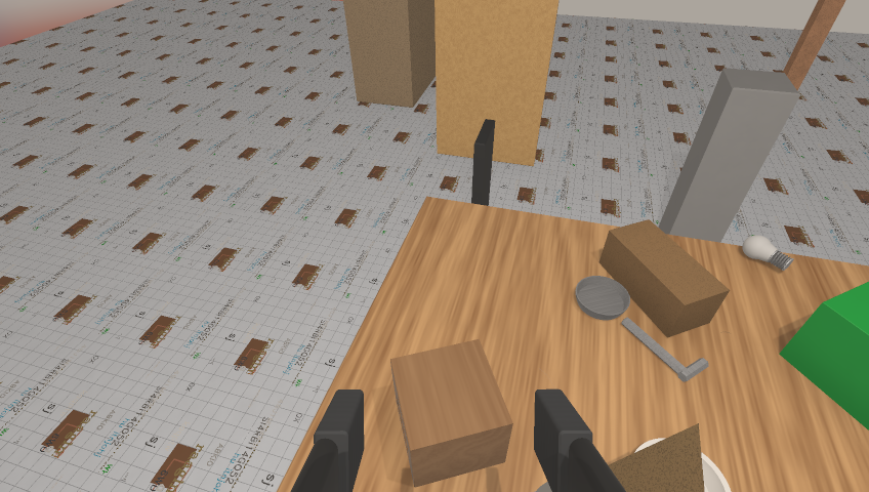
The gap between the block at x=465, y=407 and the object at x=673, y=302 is 0.193 metres.
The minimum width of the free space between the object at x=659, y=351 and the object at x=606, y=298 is 0.005 metres.
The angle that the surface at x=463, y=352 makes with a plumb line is 90°.
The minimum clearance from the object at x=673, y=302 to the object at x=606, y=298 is 0.007 metres.
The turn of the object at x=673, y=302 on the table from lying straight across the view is 70°.
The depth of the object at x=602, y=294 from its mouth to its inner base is 0.010 metres.
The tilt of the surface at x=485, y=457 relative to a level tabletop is 90°.
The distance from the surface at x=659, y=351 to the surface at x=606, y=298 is 0.075 metres.
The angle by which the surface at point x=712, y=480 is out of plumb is 32°.
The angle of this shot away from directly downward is 48°.
